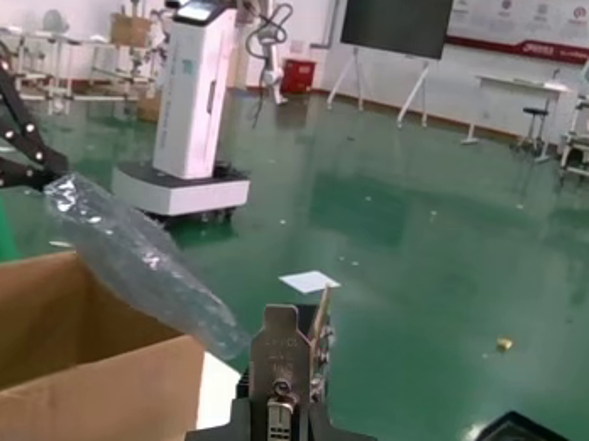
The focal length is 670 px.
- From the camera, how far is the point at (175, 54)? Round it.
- approx. 341cm
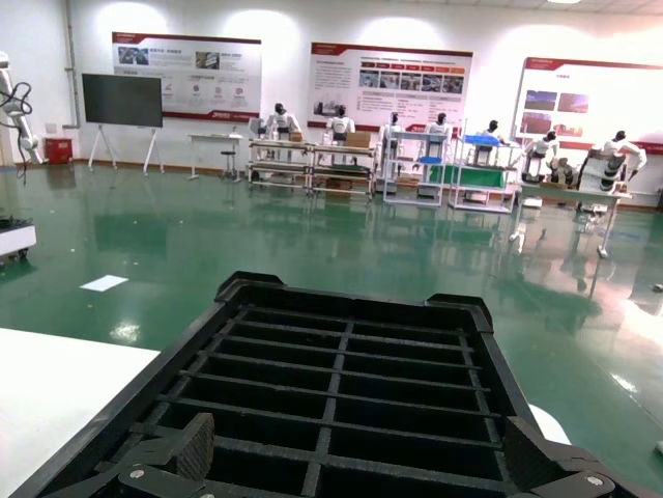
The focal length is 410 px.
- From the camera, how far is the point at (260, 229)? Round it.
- approx. 409cm
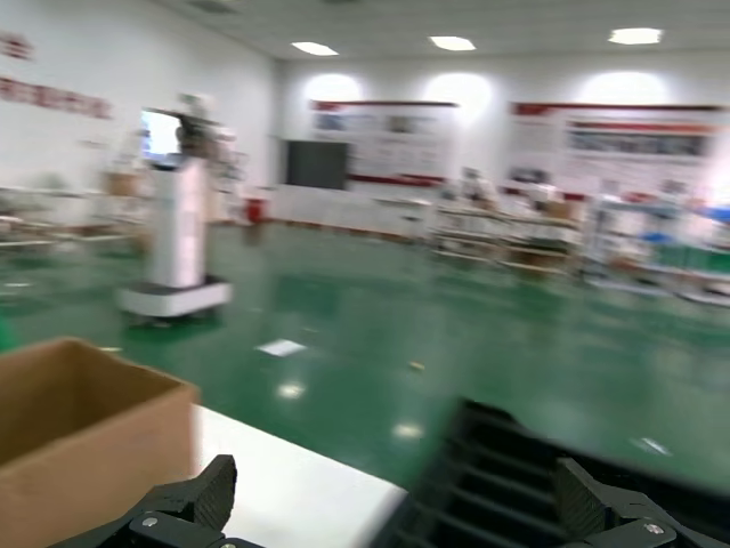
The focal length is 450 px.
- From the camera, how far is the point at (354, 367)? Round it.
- approx. 275cm
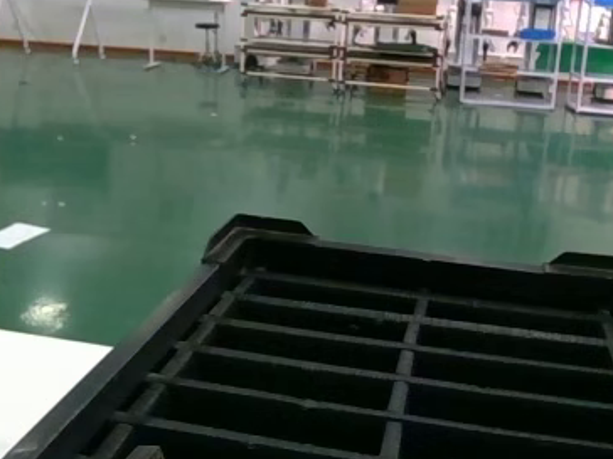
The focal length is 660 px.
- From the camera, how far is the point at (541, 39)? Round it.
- approx. 534cm
